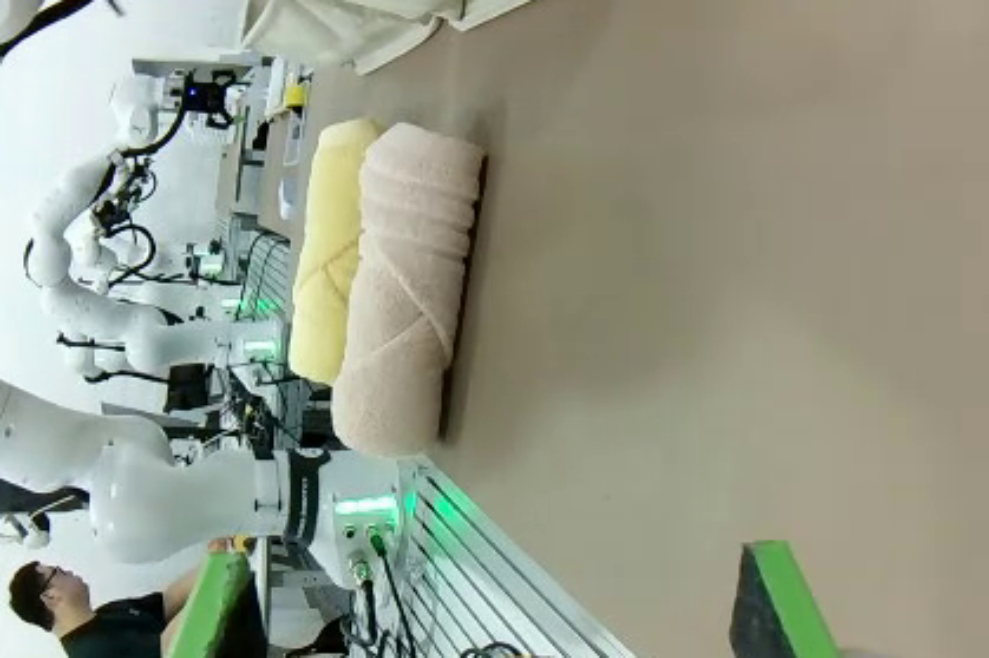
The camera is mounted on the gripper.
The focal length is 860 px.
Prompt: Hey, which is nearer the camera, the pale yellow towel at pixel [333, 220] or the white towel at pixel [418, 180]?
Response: the white towel

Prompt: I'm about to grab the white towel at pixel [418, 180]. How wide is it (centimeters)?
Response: 6.9 cm

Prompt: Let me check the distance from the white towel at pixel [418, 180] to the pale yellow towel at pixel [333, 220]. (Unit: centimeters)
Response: 18.6 cm

